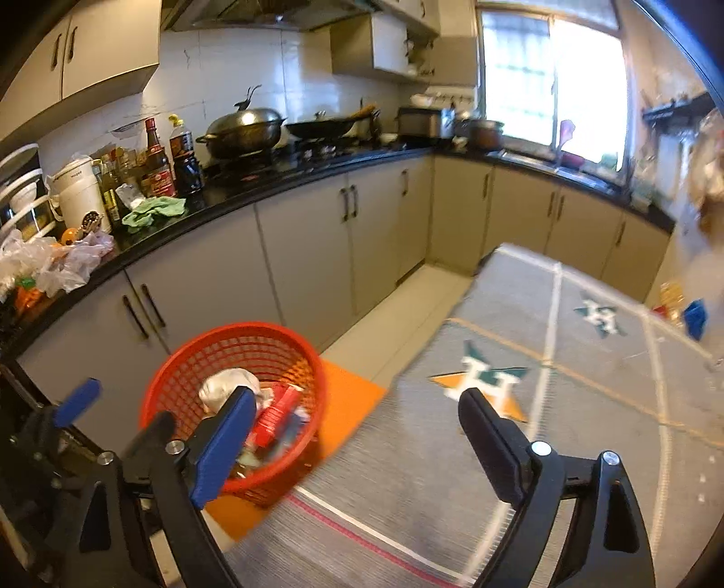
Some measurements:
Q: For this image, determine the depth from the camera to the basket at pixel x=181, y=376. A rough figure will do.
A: In this image, the depth of the basket at pixel x=181, y=376 is roughly 28 centimeters.
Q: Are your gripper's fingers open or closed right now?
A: My gripper is open, with its fingers spread apart.
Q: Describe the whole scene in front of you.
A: I'm in a kitchen with light cabinets and a dark countertop running along the walls toward a bright window. Bottles, cookware and plastic bags sit on the counter, and a red plastic basket holding assorted items stands in front of the cabinets. A grey cloth with stripes and star patterns covers the surface on the right.
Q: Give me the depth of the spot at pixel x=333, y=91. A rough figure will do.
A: From the look of it, the spot at pixel x=333, y=91 is 125 centimeters from the camera.
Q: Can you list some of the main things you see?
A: Red basket, grey cloth, cabinets, bottles, pans, window
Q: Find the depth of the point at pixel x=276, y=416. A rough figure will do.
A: The point at pixel x=276, y=416 appears at a camera distance of 24 centimeters.
